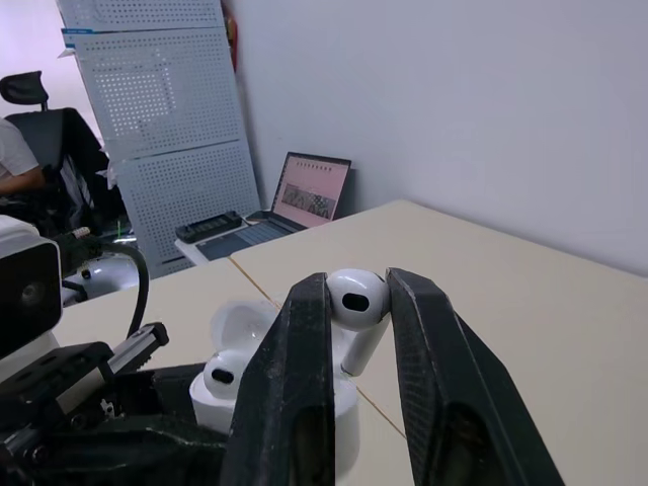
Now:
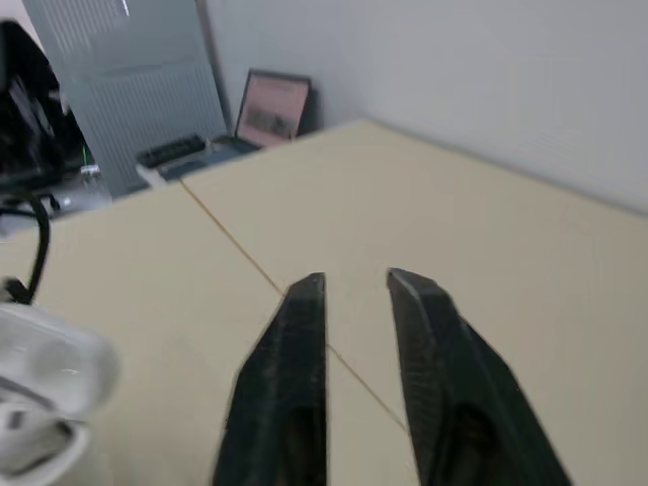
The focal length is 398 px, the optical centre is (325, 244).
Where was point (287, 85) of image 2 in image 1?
[326, 167]
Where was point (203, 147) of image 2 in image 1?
[239, 223]
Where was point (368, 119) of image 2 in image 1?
[408, 200]
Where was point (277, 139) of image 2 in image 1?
[315, 217]
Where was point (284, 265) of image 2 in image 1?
hidden
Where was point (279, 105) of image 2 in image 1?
[318, 186]
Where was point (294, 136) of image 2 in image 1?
[332, 215]
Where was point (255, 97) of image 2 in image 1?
[293, 177]
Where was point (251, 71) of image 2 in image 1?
[290, 153]
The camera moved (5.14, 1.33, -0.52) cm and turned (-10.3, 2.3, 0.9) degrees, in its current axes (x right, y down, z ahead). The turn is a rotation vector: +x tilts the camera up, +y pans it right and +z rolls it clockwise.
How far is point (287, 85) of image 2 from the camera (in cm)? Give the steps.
Match in image 1: (326, 167)
Lens distortion: small
Without the rotation = (326, 167) rotated by (10.3, -2.3, -0.9) degrees = (308, 89)
Parallax in x = 308 − 287 = 21 px
Pixels from centre = 308 − 325 = -17 px
Depth = (focal length × move right − pixels from centre × move ahead) / parallax = (398 × 5.14 − (-17) × (-0.52)) / 21 = (2045.72 − 8.84) / 21 = 2036.88 / 21 = 97.0 cm
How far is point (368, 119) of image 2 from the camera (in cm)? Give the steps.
Match in image 1: (408, 200)
Lens distortion: small
Without the rotation = (408, 200) rotated by (10.3, -2.3, -0.9) degrees = (393, 125)
Parallax in x = 393 − 368 = 25 px
Pixels from centre = 393 − 325 = 68 px
Depth = (focal length × move right − pixels from centre × move ahead) / parallax = (398 × 5.14 − 68 × (-0.52)) / 25 = (2045.72 − (-35.36)) / 25 = 2081.08 / 25 = 83.2 cm
